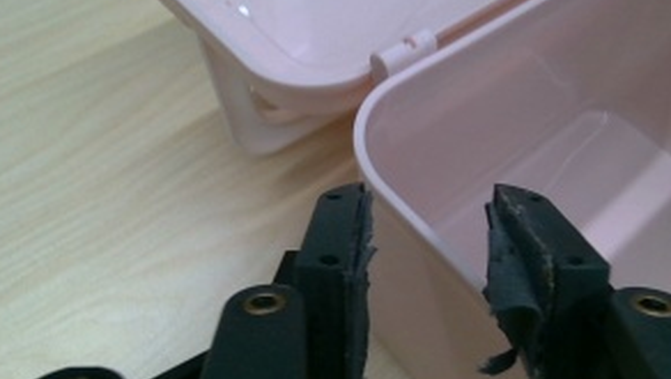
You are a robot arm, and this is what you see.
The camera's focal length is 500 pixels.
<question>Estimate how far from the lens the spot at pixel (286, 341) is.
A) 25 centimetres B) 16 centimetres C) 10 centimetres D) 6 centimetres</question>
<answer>D)</answer>
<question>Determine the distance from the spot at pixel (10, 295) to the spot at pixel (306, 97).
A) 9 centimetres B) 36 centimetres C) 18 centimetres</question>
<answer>C)</answer>
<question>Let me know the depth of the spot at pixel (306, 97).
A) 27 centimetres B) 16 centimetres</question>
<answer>B)</answer>
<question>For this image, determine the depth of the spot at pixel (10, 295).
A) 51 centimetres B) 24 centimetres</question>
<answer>B)</answer>
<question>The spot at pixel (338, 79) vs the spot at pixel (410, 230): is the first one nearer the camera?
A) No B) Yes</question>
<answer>A)</answer>
